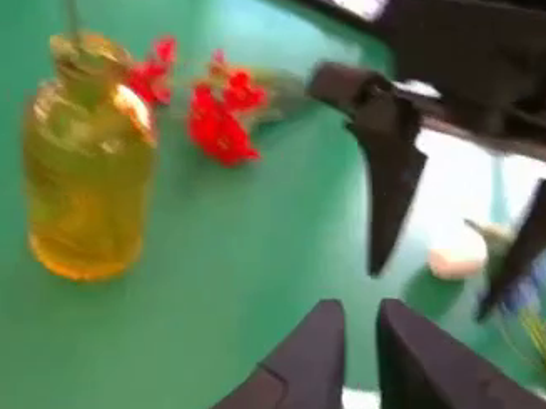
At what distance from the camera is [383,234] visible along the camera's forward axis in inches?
11.45

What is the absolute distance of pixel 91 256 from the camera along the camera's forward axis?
0.311 m

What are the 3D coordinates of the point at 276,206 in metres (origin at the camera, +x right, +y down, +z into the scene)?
(0.003, 0.002, 0.419)

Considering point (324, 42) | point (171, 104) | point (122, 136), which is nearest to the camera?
point (122, 136)

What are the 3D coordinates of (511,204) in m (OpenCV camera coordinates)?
(0.234, 0.000, 0.519)

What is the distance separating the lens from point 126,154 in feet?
0.899

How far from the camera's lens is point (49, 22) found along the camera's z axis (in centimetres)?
50.3

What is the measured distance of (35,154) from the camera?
0.883ft

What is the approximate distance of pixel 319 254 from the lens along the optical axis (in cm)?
39.6

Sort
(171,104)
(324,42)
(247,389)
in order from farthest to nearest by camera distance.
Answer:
1. (324,42)
2. (171,104)
3. (247,389)

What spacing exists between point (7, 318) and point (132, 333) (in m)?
0.066

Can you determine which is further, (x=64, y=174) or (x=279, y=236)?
(x=279, y=236)

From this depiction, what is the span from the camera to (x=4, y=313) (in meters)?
0.297

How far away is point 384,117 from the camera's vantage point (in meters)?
0.270

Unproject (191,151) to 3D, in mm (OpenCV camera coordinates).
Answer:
(-64, -42, 435)

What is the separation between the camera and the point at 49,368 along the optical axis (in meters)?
0.282

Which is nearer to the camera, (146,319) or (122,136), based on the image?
(122,136)

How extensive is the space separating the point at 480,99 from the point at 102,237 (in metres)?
0.208

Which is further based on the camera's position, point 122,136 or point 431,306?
point 431,306

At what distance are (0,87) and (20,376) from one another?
24.4 centimetres

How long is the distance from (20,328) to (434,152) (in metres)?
0.407

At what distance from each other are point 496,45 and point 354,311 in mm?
210

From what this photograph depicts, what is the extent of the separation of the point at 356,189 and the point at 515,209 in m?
0.172
